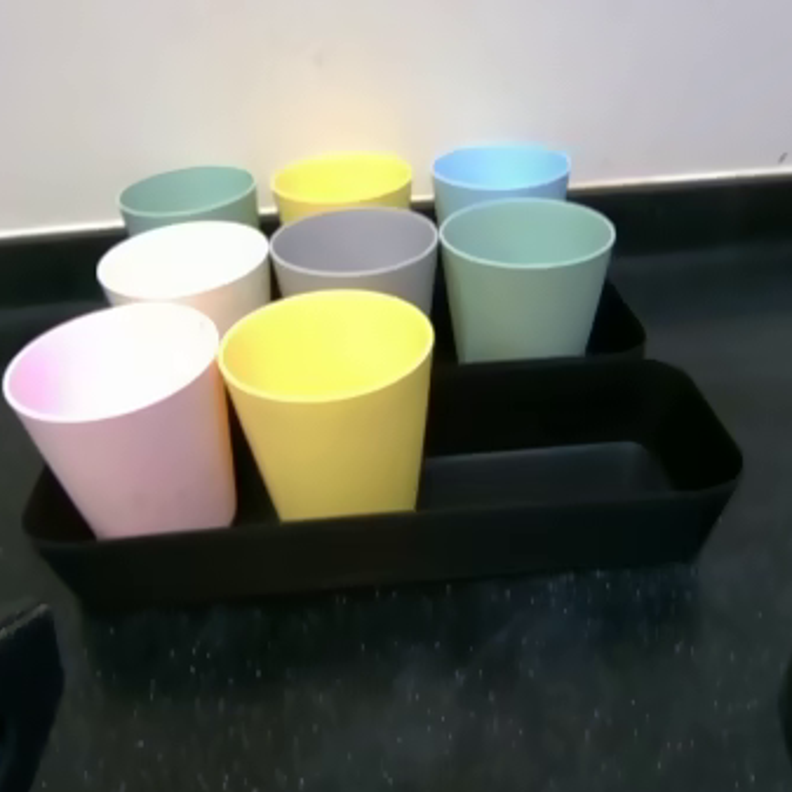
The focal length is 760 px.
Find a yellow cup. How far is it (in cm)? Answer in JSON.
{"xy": [327, 353], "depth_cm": 30.2}
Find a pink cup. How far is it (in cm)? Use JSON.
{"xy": [111, 386], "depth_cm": 29.9}
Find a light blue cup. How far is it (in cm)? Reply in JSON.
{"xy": [508, 168], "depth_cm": 43.9}
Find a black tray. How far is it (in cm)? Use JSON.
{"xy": [581, 457], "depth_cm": 33.7}
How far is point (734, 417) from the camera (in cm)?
36.2
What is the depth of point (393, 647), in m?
0.268
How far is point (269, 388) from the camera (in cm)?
29.4
